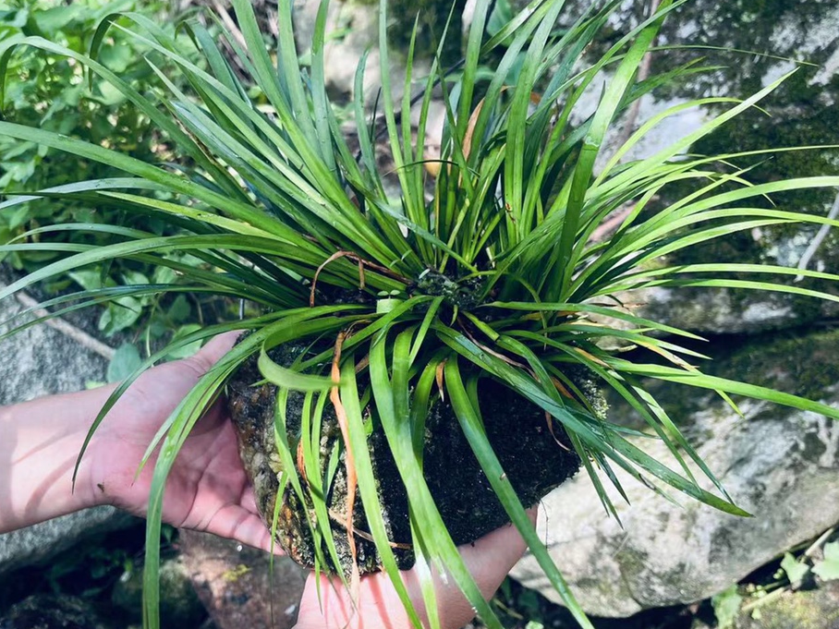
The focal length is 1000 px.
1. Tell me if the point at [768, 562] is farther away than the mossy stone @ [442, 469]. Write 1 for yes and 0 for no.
1
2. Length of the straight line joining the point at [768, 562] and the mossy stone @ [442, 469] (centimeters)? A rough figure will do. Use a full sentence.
The real-world distance between the point at [768, 562] and the mossy stone @ [442, 469] is approximately 34 cm.
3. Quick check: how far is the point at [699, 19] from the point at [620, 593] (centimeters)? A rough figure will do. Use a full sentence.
The straight-line distance between the point at [699, 19] and the point at [620, 593] is 41 cm.
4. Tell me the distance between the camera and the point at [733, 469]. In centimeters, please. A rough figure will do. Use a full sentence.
Relative to the camera, the point at [733, 469] sits at a depth of 69 cm.
